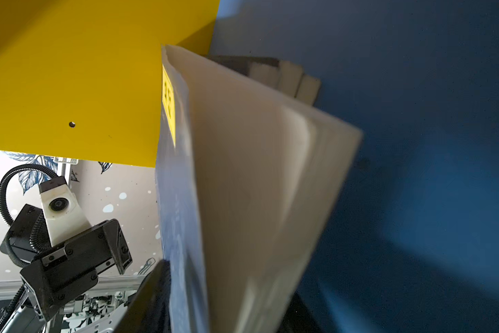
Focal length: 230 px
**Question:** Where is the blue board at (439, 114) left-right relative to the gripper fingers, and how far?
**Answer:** Right by 58 mm

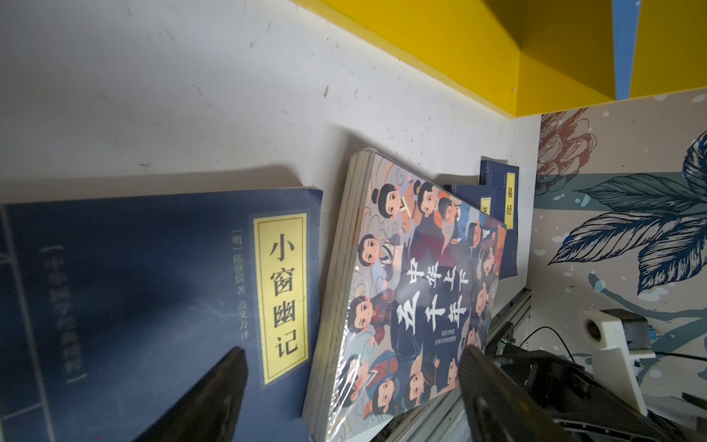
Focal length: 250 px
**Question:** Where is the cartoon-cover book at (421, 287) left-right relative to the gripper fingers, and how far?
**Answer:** Right by 59 mm

